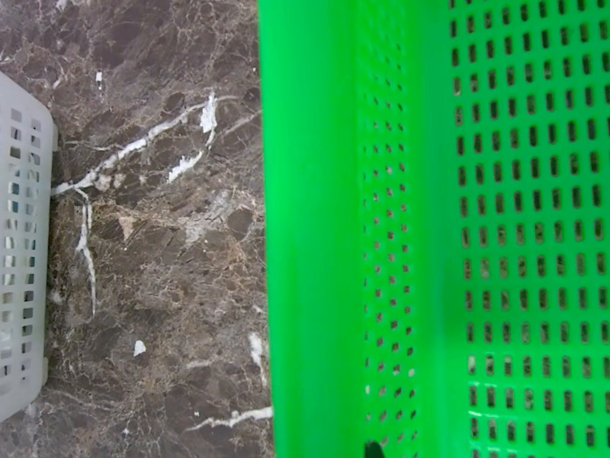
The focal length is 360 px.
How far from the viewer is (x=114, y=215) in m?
0.248

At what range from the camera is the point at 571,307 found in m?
0.129

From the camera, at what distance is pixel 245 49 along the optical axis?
8.67 inches

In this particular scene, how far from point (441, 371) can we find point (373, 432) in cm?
5.6

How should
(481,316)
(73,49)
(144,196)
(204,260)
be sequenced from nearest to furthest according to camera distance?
(481,316)
(204,260)
(144,196)
(73,49)

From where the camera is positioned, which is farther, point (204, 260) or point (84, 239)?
point (84, 239)

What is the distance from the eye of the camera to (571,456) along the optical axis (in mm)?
123

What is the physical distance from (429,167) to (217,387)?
0.531 feet

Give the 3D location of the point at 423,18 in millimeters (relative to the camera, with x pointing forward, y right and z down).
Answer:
(156, 50, -82)

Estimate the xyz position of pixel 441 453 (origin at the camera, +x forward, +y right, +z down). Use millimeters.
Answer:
(136, 56, 86)

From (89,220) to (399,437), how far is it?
0.787 ft

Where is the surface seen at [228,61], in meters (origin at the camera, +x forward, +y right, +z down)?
(0.224, -0.044, -0.091)

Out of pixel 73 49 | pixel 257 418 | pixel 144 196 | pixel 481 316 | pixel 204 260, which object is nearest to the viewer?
pixel 481 316

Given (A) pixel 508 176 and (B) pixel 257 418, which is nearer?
(A) pixel 508 176

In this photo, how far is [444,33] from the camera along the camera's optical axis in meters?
0.155

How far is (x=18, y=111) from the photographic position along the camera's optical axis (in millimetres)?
240

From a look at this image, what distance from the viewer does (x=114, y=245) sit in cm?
24.6

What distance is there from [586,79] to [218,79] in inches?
7.27

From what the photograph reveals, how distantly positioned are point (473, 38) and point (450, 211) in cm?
6.7

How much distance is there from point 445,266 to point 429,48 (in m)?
0.086

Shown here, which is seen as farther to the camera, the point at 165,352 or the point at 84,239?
the point at 84,239

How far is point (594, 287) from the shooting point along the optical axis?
0.128 meters

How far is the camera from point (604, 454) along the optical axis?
0.120m
